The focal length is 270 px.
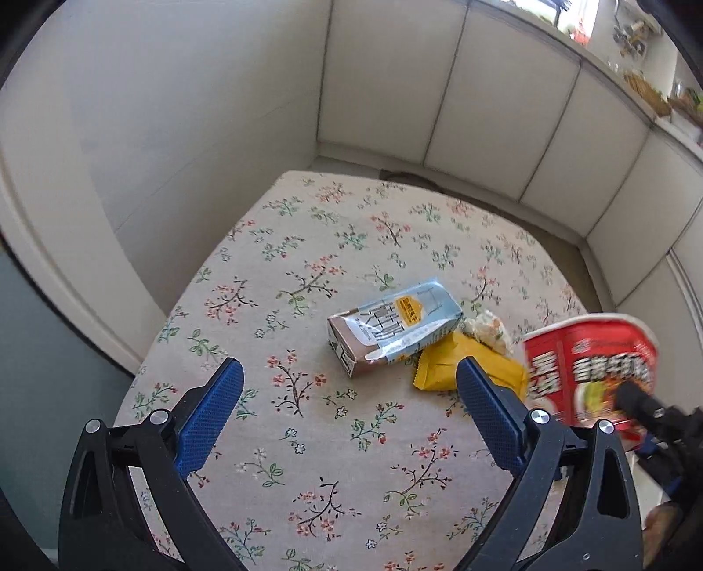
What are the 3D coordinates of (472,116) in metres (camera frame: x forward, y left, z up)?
(0.681, -0.389, 0.547)

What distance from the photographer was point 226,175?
467 millimetres

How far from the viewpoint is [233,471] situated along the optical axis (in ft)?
0.534

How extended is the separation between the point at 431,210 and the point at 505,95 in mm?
637

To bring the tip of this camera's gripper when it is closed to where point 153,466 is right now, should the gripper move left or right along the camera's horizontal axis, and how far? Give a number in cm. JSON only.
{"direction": "left", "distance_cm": 4.8}

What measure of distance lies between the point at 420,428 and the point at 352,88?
923 mm

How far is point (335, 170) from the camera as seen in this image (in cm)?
93.7

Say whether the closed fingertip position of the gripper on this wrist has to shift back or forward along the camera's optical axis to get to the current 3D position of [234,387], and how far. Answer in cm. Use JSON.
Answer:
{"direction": "back", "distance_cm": 3.5}

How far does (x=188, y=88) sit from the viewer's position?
0.863 ft

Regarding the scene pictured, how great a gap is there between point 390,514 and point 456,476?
2.63 inches

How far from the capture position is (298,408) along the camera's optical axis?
0.677ft

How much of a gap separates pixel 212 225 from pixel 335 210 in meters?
0.285

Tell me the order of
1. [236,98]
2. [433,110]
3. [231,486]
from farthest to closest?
[433,110]
[236,98]
[231,486]

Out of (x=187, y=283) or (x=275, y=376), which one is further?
(x=187, y=283)

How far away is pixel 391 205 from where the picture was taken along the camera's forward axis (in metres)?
0.369

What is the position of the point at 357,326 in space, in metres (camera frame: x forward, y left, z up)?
(0.229, -0.005, -0.033)

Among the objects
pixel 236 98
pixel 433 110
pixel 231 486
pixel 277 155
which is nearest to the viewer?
pixel 231 486

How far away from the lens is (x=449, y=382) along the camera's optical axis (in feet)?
0.709

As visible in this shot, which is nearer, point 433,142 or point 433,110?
point 433,110

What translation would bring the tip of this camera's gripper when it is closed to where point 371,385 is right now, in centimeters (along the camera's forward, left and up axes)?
(9.6, -1.8, -5.1)

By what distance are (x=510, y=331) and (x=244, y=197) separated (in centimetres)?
58.7

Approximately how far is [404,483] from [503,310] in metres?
0.227

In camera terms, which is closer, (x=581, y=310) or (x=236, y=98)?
(x=581, y=310)

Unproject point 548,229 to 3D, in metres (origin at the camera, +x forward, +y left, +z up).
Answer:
(0.906, -0.837, 0.246)

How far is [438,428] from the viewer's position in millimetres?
209

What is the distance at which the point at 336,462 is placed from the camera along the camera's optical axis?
7.20 inches

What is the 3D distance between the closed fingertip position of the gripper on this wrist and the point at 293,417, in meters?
0.111
